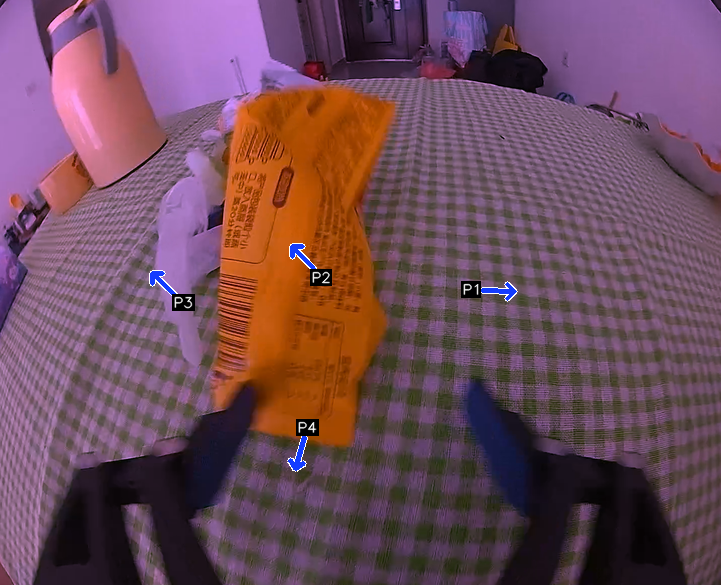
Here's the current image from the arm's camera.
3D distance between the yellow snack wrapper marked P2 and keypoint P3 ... 148 millimetres.
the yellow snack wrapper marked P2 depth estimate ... 114 millimetres.
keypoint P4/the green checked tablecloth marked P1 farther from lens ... The green checked tablecloth marked P1.
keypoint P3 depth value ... 191 millimetres.
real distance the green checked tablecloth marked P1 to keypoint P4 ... 138 millimetres.
